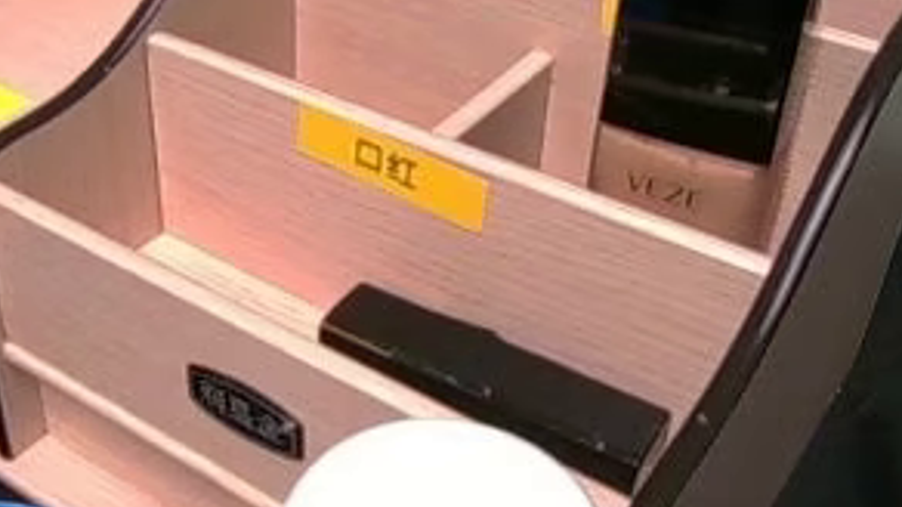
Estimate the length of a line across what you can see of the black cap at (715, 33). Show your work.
True size: about 3.6 cm
Endpoints: (617, 7), (796, 55)
Apparent size = sqrt((796 - 617)^2 + (55 - 7)^2) = 185 px
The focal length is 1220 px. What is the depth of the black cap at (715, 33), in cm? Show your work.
Distance from the camera = focal length * true size / apparent size = 1220 * 3.6 / 185 = 23.7 cm
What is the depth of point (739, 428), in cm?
21.6
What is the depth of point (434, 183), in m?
0.262
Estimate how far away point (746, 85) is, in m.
0.243
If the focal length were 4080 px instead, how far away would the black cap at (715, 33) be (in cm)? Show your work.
Distance from the camera = focal length * true size / apparent size = 4080 * 3.6 / 185 = 79.4 cm
